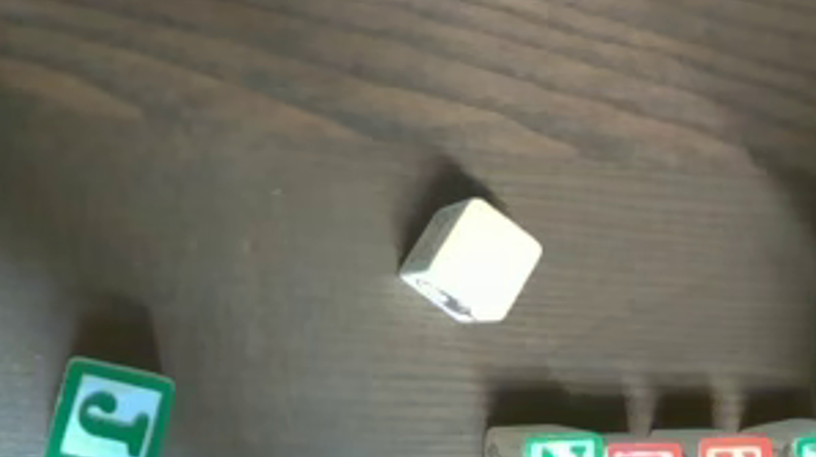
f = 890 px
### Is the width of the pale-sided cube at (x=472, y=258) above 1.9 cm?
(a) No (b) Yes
b

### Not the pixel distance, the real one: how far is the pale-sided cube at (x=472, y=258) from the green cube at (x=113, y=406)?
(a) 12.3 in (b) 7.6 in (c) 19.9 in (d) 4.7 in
d

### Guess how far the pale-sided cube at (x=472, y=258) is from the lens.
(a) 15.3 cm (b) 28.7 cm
b

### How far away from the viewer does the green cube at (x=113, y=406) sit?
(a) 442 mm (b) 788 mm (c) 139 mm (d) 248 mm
d

